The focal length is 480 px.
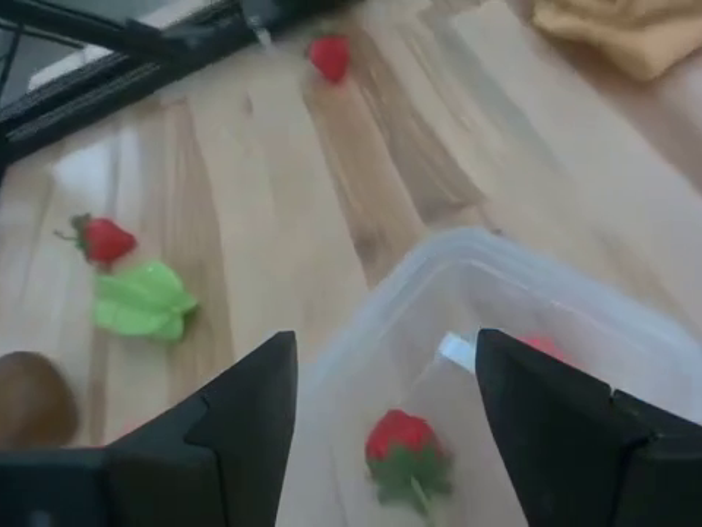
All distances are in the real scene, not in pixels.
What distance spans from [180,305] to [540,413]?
0.244m

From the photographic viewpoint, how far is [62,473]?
3.5 centimetres

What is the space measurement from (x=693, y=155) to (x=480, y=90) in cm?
13.6

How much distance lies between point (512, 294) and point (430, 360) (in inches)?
2.16

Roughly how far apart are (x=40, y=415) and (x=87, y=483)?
0.281 meters

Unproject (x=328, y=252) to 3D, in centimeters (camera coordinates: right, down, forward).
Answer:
(-1.4, -0.7, 29.7)

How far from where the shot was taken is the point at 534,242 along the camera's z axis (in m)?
0.257

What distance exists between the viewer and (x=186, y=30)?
0.461 metres

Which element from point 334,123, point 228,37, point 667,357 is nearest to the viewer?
point 667,357

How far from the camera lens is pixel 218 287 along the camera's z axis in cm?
31.0

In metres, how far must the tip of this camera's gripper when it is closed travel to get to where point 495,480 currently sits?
0.130

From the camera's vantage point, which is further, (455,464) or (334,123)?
(334,123)

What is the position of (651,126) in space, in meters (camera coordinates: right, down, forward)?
(0.172, -0.078, 0.273)

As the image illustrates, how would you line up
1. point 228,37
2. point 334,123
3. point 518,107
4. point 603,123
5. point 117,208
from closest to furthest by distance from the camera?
point 603,123 < point 518,107 < point 334,123 < point 117,208 < point 228,37

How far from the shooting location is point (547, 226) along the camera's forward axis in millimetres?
259

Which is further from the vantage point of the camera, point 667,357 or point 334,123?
point 334,123

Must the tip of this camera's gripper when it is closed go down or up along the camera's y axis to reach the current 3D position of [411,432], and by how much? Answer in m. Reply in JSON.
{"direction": "down", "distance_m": 0.051}

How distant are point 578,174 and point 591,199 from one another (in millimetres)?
19

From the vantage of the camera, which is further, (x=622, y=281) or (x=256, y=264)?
(x=256, y=264)

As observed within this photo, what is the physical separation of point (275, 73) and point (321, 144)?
0.114 metres

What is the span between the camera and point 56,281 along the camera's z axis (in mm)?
365

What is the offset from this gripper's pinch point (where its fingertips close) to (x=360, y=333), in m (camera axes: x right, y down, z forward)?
(-0.005, 0.011, 0.096)

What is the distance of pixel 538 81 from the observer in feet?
1.047

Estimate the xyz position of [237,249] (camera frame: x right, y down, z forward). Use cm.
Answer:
(-7.7, -0.9, 32.3)

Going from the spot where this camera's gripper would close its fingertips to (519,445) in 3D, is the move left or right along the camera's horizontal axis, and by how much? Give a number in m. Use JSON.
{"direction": "right", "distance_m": 0.022}

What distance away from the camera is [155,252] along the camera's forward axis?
347mm

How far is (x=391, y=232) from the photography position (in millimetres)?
291
